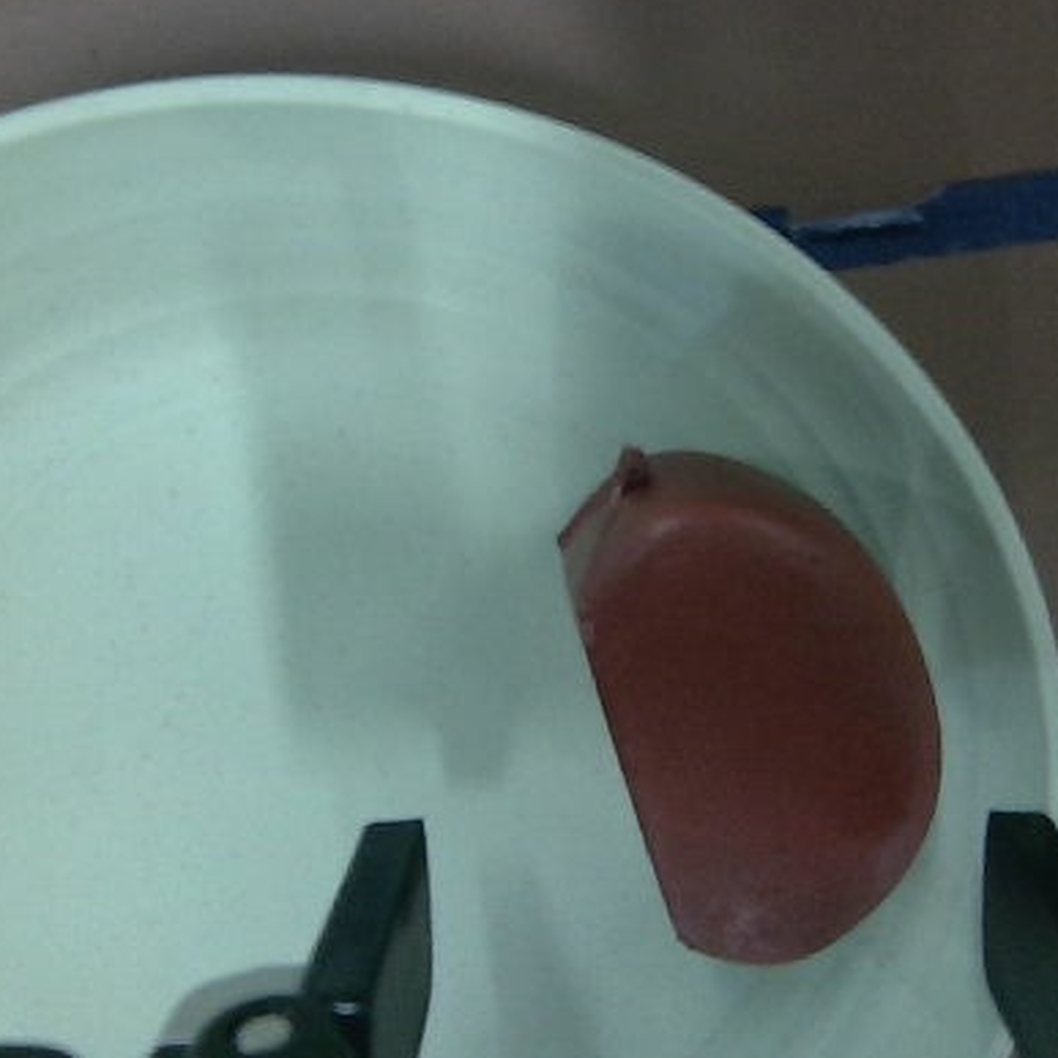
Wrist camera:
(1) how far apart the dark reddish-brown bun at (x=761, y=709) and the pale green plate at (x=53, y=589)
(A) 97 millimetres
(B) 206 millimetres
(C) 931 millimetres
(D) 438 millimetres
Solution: (A) 97 millimetres
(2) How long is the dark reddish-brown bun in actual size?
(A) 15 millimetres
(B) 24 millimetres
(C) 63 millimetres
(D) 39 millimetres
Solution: (C) 63 millimetres
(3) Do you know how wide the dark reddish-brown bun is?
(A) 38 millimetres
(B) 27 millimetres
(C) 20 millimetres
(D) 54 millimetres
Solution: (A) 38 millimetres
